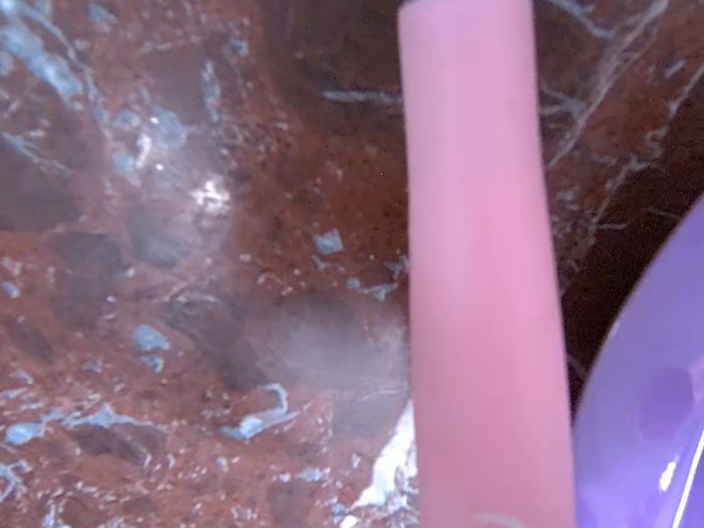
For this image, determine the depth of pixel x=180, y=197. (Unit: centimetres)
9.7 cm
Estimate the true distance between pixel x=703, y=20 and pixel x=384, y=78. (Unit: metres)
0.047 m
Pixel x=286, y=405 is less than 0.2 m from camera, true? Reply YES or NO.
YES
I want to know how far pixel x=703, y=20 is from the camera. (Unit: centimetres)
8.1 cm
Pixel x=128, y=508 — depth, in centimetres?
12.7 cm
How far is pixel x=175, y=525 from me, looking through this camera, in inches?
5.1 in
